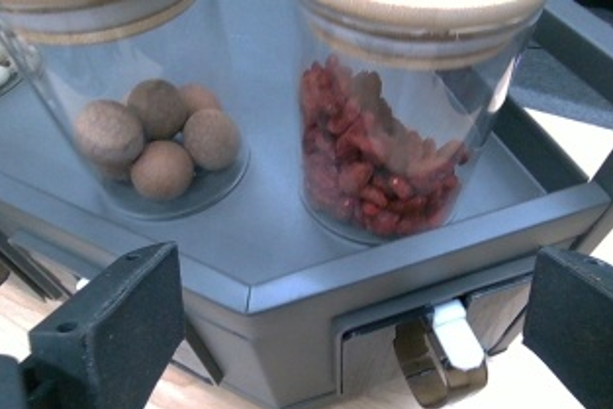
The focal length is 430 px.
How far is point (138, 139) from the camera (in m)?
0.133
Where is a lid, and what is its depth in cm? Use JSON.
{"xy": [404, 34], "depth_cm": 8.8}
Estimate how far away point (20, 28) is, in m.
0.102
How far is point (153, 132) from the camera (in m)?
0.132
